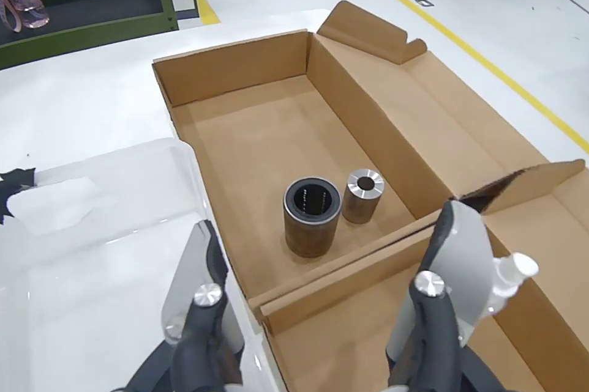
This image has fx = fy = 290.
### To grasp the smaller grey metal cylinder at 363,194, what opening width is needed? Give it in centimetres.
3.6 centimetres

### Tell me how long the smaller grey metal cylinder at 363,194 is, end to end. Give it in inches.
2.4 inches

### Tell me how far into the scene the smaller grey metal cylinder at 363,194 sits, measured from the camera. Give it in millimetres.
291 millimetres

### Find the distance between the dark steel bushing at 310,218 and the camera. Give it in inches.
9.8 inches

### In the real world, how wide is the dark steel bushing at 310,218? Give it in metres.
0.047 metres

